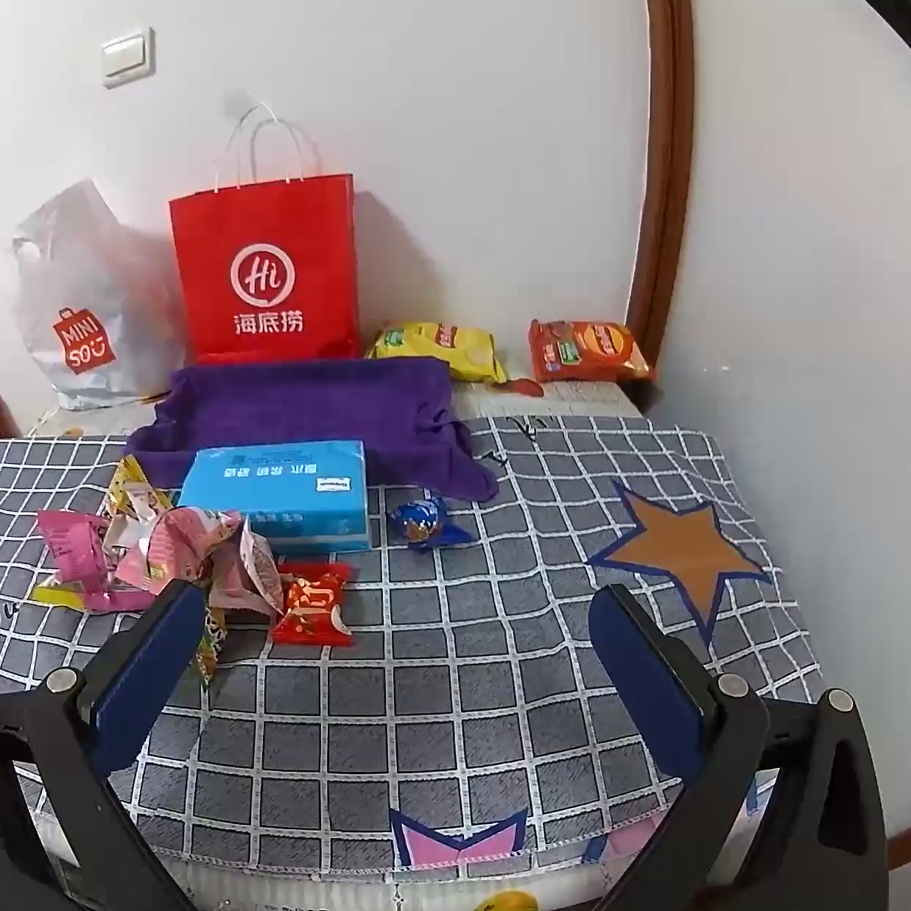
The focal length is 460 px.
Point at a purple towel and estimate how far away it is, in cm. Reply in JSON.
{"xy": [386, 403], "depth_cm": 54.5}
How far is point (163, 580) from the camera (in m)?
0.246
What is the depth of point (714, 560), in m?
0.331
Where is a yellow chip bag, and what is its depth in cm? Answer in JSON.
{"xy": [468, 350], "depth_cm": 60.7}
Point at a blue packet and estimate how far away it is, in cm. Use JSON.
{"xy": [426, 526], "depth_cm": 37.1}
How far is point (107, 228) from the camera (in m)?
0.445
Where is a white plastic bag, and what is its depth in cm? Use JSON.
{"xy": [99, 311], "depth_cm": 47.8}
